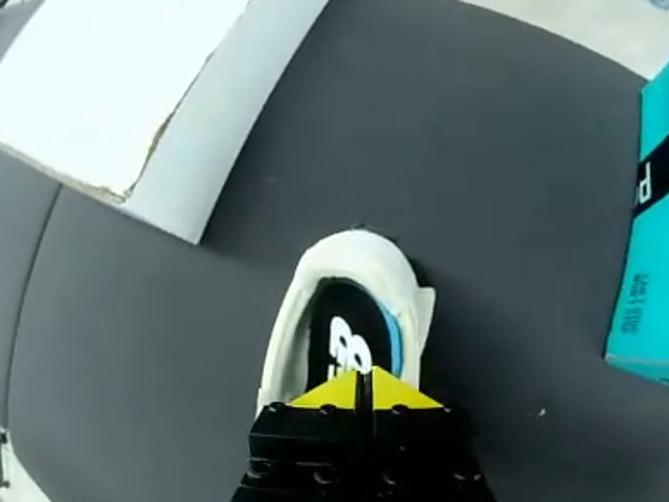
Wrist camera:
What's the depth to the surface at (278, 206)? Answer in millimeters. Depth: 280mm.
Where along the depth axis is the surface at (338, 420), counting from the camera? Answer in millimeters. It's about 84mm away.
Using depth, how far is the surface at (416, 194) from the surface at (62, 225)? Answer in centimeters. Straight line: 36.1cm.
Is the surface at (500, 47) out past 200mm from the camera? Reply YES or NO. YES
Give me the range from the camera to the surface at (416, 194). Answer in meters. Somewhere near 0.267m.
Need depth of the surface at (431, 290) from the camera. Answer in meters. 0.243m, roughly.
